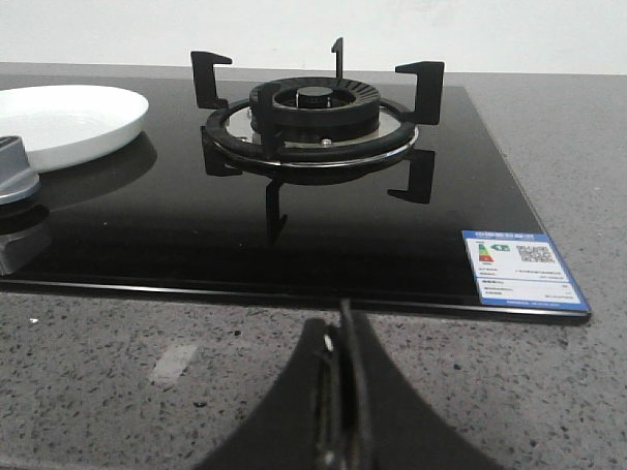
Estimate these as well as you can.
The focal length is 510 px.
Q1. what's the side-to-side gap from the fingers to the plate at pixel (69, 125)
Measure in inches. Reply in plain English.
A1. 9.0 in left to line up with the plate at pixel (69, 125).

